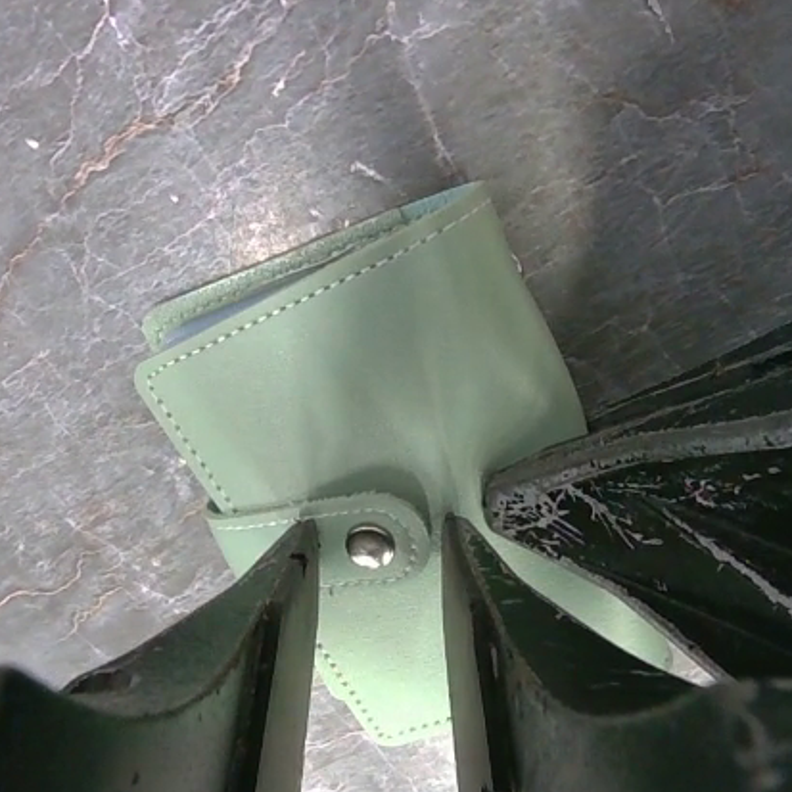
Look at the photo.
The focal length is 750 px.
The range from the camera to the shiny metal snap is 14.9 cm.
